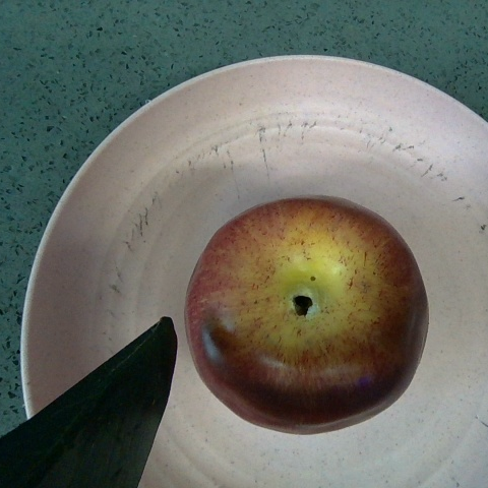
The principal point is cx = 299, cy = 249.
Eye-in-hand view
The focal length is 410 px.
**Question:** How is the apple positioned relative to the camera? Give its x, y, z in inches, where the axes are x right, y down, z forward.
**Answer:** (0.1, 0.6, 4.3)

